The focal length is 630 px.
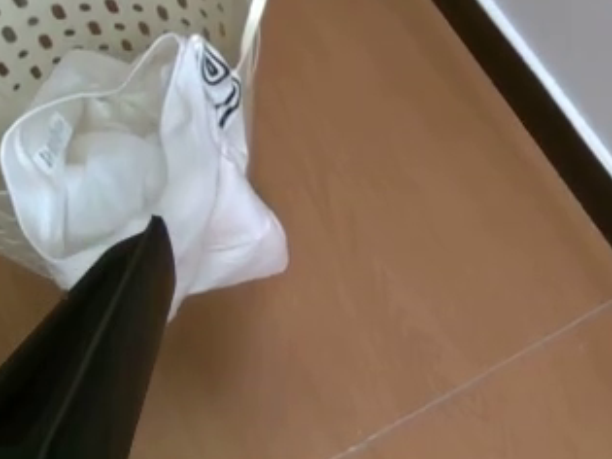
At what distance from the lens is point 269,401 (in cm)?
77.7

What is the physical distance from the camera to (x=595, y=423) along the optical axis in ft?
2.49

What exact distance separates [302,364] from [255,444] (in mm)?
113

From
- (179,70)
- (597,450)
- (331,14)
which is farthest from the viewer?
(331,14)

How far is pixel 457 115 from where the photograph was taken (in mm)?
920

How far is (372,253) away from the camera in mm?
853

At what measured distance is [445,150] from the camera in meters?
0.91

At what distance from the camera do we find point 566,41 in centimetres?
74.9

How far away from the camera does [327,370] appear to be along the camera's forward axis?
0.79m

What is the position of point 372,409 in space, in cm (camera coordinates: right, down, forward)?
(8.4, 22.6, 77.1)

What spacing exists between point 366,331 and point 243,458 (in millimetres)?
219

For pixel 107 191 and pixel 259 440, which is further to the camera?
pixel 259 440

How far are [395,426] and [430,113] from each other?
17.65 inches

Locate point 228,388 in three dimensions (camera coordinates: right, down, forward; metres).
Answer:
(-0.096, 0.199, 0.785)

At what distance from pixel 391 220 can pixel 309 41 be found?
0.31 metres

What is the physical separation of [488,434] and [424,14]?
629 millimetres

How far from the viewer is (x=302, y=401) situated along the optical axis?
2.549ft

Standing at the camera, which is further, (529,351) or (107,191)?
(529,351)

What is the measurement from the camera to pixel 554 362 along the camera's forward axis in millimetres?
792

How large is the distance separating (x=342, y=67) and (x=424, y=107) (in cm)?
13.9

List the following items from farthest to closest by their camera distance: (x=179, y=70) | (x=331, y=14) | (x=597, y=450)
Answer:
(x=331, y=14), (x=597, y=450), (x=179, y=70)

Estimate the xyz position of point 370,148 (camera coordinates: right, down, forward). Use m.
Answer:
(0.095, -0.114, 0.910)
